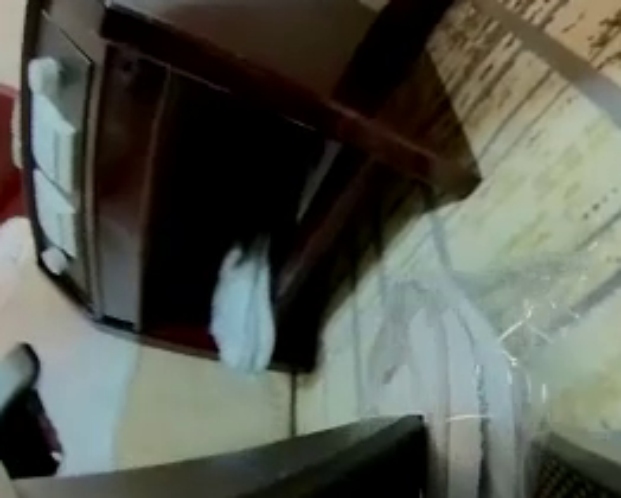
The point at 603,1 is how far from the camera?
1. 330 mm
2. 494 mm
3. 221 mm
3. 221 mm
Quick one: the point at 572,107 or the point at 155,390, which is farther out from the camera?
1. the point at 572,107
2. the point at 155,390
2. the point at 155,390
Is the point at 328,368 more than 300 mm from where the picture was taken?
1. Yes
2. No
1. Yes
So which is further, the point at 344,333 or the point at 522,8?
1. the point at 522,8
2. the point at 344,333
2. the point at 344,333
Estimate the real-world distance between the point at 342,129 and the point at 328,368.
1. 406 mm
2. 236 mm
1. 406 mm
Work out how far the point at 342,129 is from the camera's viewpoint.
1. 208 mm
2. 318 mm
2. 318 mm
